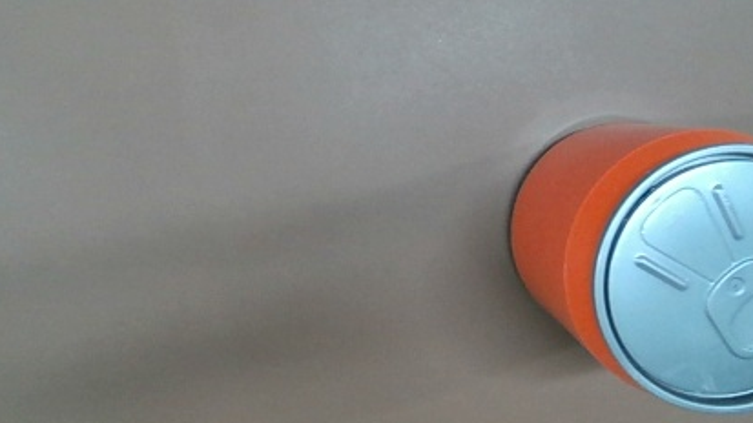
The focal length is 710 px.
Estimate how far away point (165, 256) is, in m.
0.620
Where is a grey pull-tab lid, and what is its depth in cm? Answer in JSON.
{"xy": [732, 265], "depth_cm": 41.7}
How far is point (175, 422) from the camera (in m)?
0.640
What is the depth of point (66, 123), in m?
0.604
